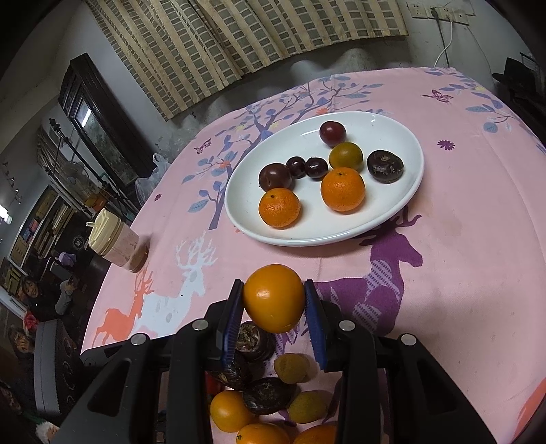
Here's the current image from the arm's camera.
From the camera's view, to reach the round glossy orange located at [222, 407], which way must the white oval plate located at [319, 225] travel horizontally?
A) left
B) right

A

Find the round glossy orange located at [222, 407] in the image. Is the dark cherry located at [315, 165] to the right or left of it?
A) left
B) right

B

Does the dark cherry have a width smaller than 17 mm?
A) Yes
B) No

B

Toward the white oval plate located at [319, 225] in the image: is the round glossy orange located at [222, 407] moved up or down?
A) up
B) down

A

